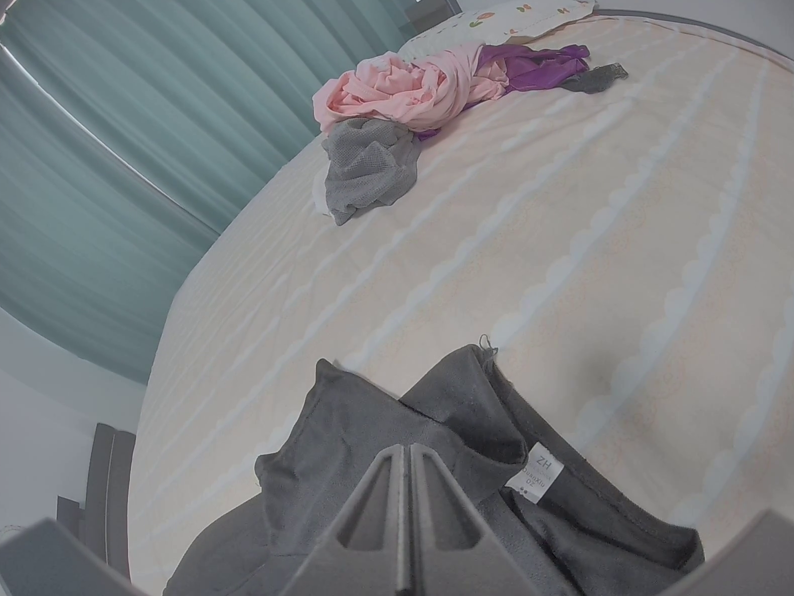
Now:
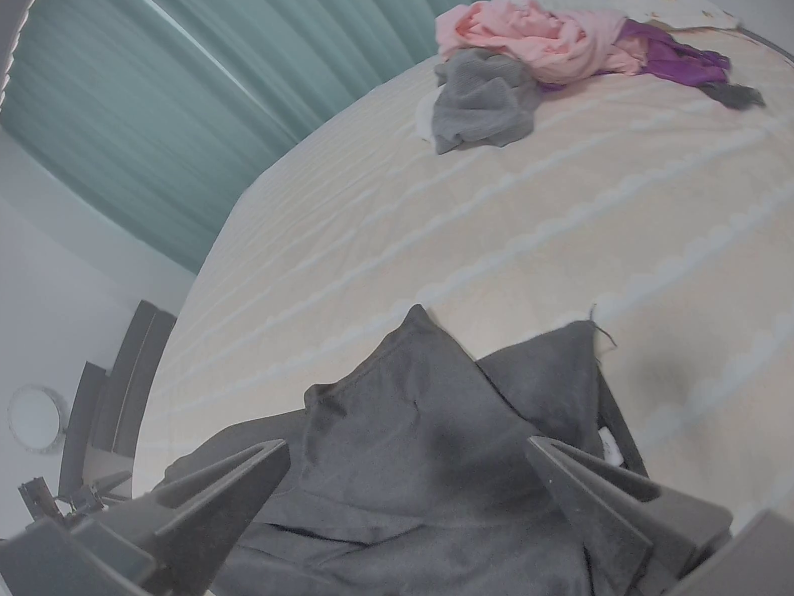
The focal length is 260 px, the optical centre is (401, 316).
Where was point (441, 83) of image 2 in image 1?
[329, 157]
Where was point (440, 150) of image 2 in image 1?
[339, 222]
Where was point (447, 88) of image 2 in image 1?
[332, 163]
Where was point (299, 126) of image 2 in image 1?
[219, 218]
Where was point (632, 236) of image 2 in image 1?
[517, 254]
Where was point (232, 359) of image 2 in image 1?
[195, 469]
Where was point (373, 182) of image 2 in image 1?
[287, 265]
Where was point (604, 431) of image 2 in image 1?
[537, 446]
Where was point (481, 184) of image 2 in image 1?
[377, 246]
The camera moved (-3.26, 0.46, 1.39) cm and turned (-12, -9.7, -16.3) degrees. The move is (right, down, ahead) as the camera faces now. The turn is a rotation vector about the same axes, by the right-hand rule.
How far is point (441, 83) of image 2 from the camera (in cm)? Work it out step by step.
In image 1: (329, 157)
Lens distortion: too large to triangulate
Estimated depth ≈ 33.9 cm
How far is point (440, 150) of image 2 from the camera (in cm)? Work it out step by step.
In image 1: (339, 222)
Lens distortion: too large to triangulate
Estimated depth ≈ 30.9 cm
